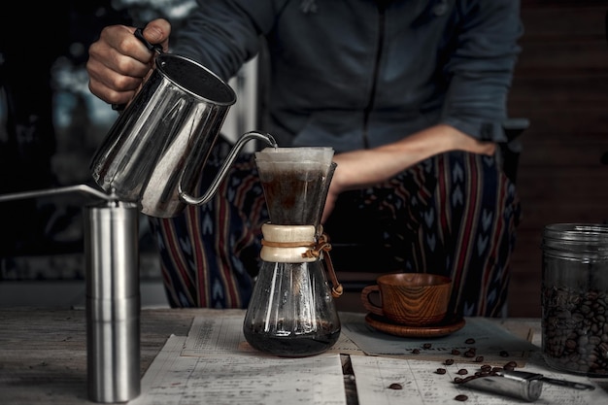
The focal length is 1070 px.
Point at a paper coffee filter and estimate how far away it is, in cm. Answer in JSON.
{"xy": [296, 154], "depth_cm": 114.0}
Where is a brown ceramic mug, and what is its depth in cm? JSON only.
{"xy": [409, 298], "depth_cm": 123.0}
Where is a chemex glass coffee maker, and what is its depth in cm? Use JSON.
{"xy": [293, 256], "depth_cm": 116.4}
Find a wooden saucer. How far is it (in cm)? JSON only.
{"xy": [413, 329], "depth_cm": 123.2}
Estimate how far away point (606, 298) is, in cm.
113.3
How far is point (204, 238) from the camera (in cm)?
155.5
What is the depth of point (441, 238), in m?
1.538
